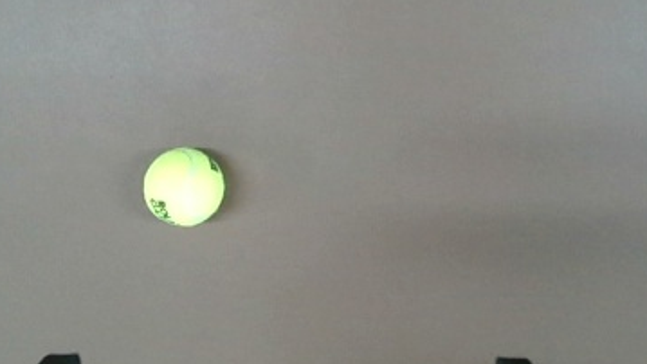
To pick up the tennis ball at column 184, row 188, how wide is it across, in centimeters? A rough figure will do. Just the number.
7
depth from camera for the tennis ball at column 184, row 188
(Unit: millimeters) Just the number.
589
